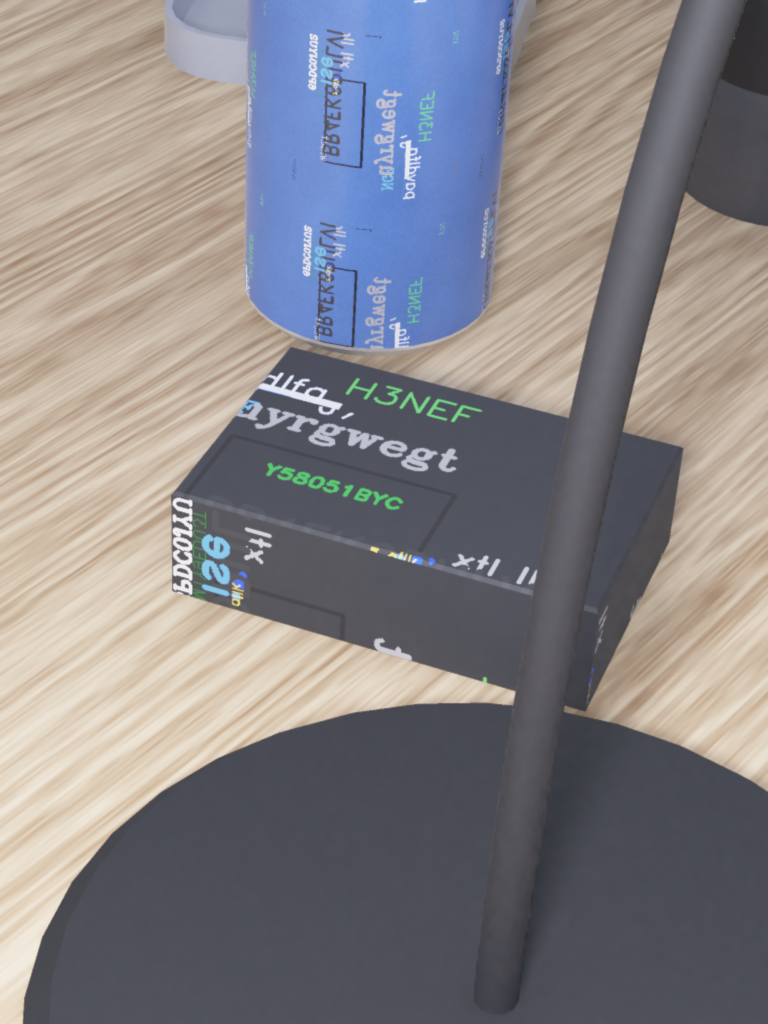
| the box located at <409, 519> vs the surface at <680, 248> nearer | the box located at <409, 519> |
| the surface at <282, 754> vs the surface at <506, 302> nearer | the surface at <282, 754> |
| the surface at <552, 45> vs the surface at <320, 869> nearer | the surface at <320, 869> |
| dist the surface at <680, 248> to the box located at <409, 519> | 188 mm |
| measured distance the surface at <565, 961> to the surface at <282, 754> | 73 mm |
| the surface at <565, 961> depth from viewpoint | 414 mm |
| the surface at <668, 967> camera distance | 414 mm |
